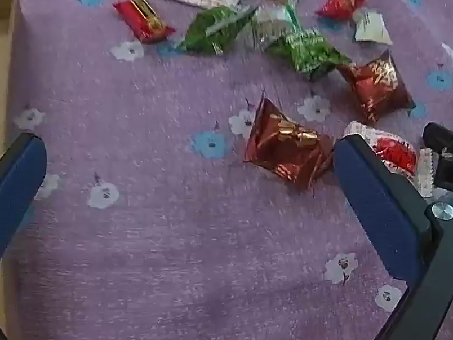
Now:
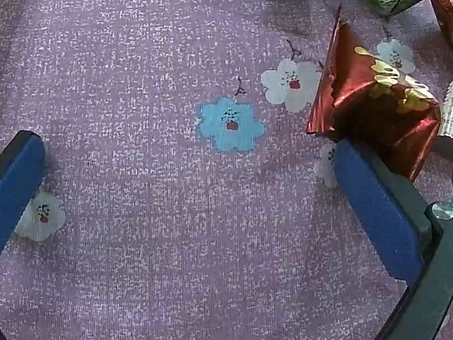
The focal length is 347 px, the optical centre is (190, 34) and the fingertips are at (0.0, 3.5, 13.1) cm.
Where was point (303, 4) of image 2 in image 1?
[257, 75]
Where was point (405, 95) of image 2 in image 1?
[299, 138]
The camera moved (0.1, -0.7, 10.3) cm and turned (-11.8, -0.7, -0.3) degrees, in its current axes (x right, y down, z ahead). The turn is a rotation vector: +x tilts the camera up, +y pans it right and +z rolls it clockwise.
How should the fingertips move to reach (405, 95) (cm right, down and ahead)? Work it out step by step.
Same point in image 1: (299, 138)
Lens distortion: too large to triangulate
Depth by eye ≈ 8.7 cm
Right of the camera ≈ 6.3 cm
Down from the camera ≈ 1.8 cm
From the fingertips = (right, down, depth) − fingertips = (6.3, 1.8, 8.7) − (0.0, 3.5, 13.1) = (6.3, -1.7, -4.4) cm
Would the fingertips close on that exact spot? no
